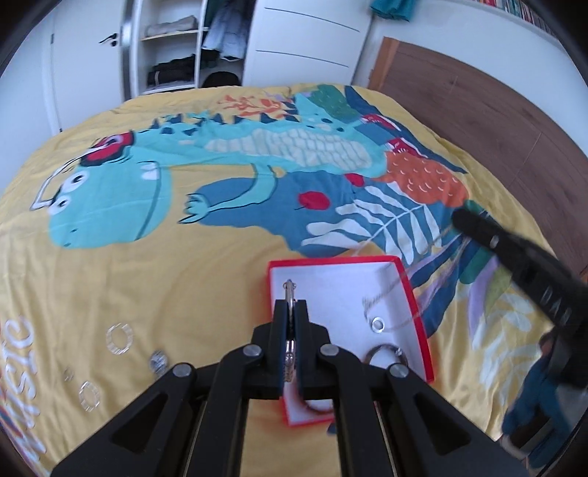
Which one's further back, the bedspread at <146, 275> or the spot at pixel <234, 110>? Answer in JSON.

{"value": "spot at pixel <234, 110>"}

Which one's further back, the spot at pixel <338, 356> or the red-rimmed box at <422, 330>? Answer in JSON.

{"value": "red-rimmed box at <422, 330>"}

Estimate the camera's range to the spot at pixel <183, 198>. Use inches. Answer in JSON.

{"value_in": 14.6}

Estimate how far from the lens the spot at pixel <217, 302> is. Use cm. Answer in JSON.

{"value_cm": 27.6}

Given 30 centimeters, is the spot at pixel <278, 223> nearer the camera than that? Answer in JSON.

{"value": false}

